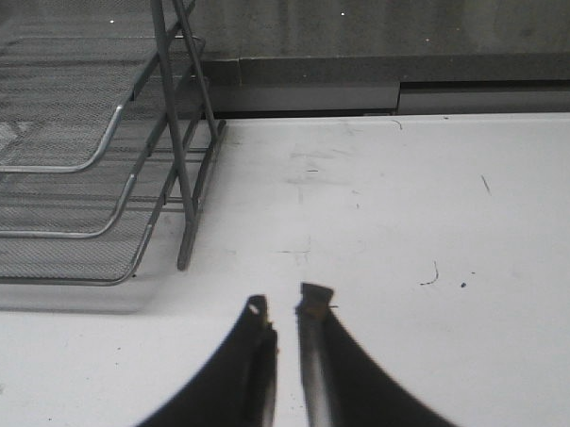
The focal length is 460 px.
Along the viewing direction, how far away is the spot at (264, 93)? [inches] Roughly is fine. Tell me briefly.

It's roughly 25 in from the lens.

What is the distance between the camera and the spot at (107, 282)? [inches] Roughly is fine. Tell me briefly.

16 in, roughly.

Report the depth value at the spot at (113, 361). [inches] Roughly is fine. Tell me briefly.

Its depth is about 4 in.

